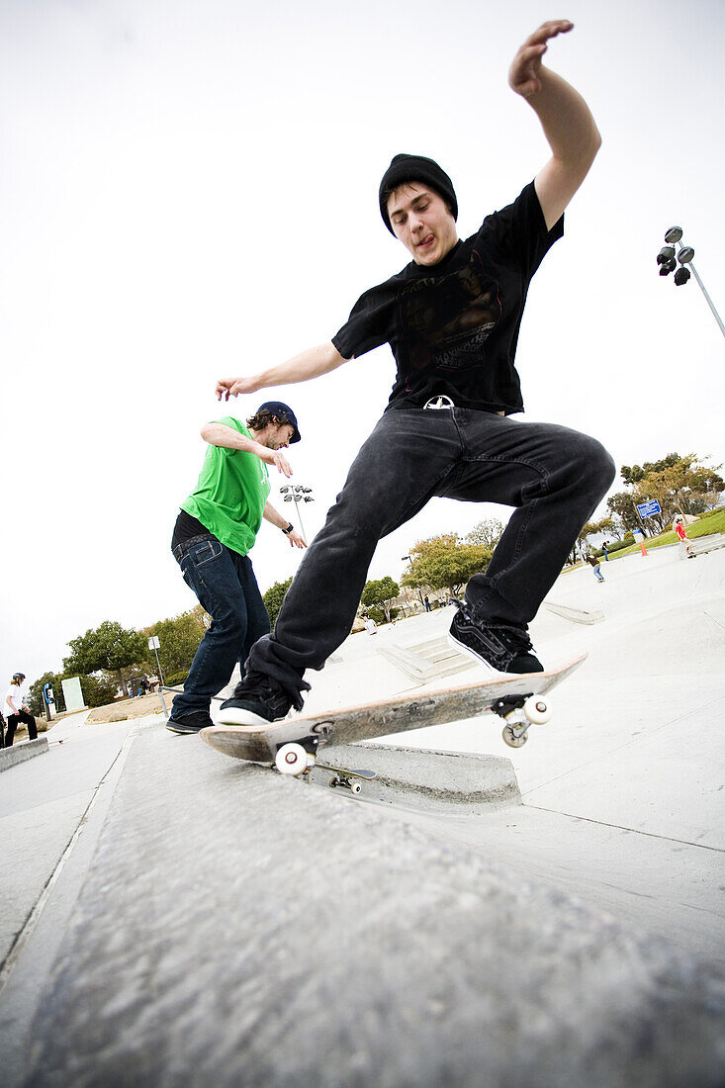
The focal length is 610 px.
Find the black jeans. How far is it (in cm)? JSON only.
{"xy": [404, 490], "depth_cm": 135.1}
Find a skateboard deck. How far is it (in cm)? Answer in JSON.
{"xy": [392, 719], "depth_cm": 119.7}
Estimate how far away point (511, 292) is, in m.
1.45
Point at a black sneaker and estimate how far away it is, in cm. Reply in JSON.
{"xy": [494, 643], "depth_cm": 137.4}
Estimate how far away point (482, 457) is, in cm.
141.2
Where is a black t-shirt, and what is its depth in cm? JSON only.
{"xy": [458, 315], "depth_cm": 146.6}
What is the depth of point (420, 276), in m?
1.49
